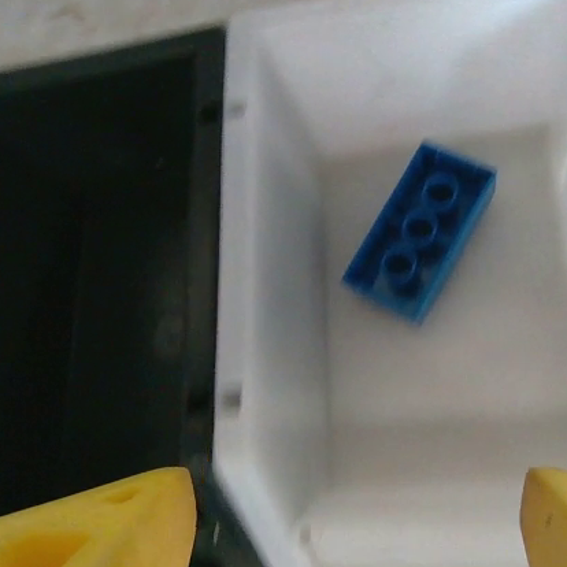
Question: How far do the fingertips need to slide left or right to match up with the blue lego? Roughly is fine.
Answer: 2 cm to the right.

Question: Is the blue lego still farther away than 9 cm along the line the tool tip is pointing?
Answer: Yes.

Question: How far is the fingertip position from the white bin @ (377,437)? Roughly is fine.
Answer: 12 cm.

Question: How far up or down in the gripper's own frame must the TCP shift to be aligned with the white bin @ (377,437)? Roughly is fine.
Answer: 7 cm down.

